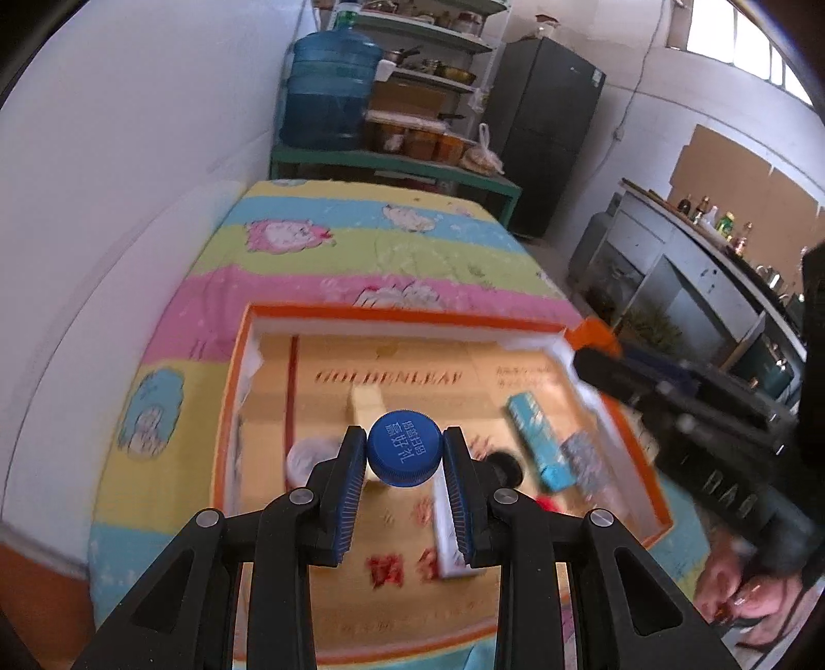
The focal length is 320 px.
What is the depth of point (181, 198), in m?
0.24
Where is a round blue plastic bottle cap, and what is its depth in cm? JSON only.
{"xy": [405, 447], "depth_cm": 11.7}
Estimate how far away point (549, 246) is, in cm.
215.9
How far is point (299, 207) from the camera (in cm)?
44.1
